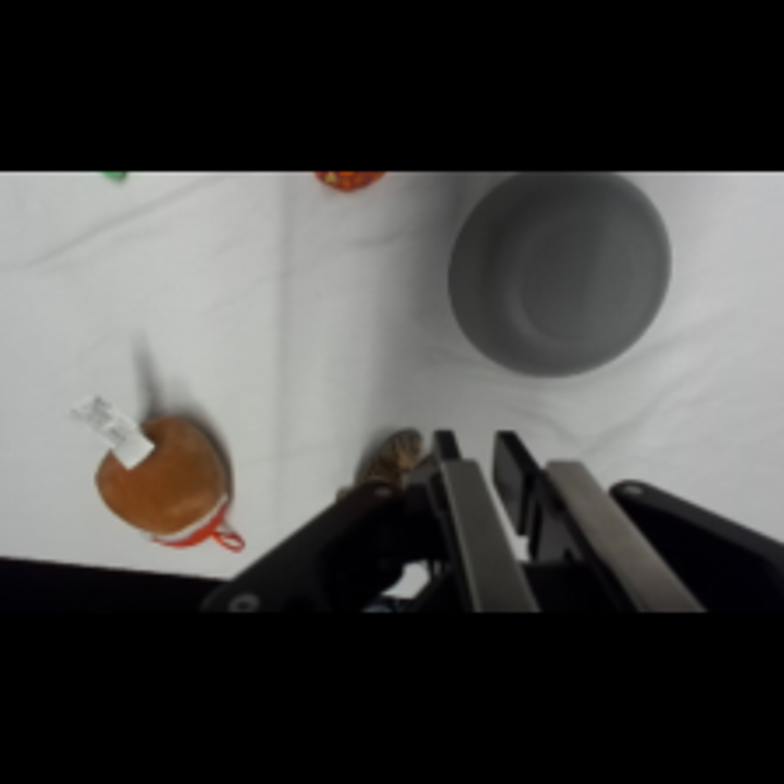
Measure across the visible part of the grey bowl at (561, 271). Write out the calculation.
True span ≈ 15.7 cm
Opposite edges: (449, 276), (666, 276)
Span in pixels = 666 - 449 = 217 px
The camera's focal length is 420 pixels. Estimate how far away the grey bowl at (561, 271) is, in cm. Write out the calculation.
Distance from the camera = focal length × true span / span in pixels = 420 × 15.7 / 217 = 30.4 cm
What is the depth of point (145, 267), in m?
0.366
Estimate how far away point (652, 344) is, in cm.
37.6
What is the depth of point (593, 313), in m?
0.309
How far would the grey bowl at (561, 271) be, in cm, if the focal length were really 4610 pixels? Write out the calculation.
Distance from the camera = focal length × true span / span in pixels = 4610 × 15.7 / 217 = 333.5 cm
